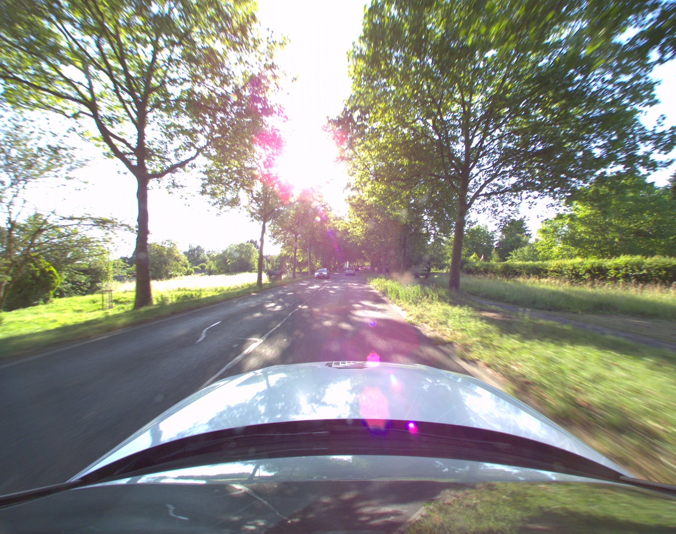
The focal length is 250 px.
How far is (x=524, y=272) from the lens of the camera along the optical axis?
27394mm

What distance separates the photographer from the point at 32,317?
14.4 metres

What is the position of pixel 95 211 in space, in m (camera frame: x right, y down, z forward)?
(-12.75, -2.74, 13.04)

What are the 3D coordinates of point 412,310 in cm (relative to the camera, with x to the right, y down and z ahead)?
(213, 138, 776)

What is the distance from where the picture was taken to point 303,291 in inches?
659

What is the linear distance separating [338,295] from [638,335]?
468 inches

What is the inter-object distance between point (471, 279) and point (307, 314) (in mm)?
26351

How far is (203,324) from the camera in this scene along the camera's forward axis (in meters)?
6.87

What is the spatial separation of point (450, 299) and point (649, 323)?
886 cm

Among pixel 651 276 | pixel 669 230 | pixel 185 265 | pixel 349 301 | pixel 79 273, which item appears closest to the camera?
pixel 349 301

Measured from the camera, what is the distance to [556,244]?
25.7 metres

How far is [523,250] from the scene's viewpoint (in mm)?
60544

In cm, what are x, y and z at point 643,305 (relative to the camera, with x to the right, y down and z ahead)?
(1505, 199, 1266)

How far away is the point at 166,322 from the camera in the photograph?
7.28 m

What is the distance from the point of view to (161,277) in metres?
59.5

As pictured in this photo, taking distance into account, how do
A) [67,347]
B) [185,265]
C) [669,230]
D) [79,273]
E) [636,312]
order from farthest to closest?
1. [185,265]
2. [79,273]
3. [669,230]
4. [636,312]
5. [67,347]

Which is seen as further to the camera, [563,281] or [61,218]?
[563,281]

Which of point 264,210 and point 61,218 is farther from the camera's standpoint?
point 264,210

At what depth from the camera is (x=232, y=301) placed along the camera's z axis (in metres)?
11.8

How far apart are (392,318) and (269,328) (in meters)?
3.54

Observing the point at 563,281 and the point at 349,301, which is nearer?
the point at 349,301

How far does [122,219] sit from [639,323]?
2504cm

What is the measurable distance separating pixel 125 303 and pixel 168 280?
45.5m
